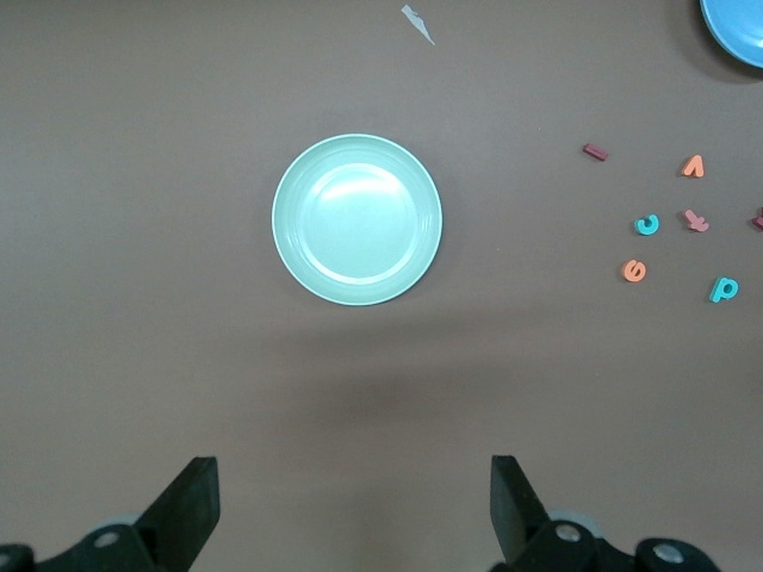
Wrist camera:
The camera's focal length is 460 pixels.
### Report the horizontal and vertical correction that brings the gripper in line with the round blue plate at (355, 205). Give it in centimetres. Positive means right and down.
(-2.5, -13.0)

### Along the gripper's forward direction, how far do the fingertips have left to the round blue plate at (355, 205)? Give it in centimetres.
40.0

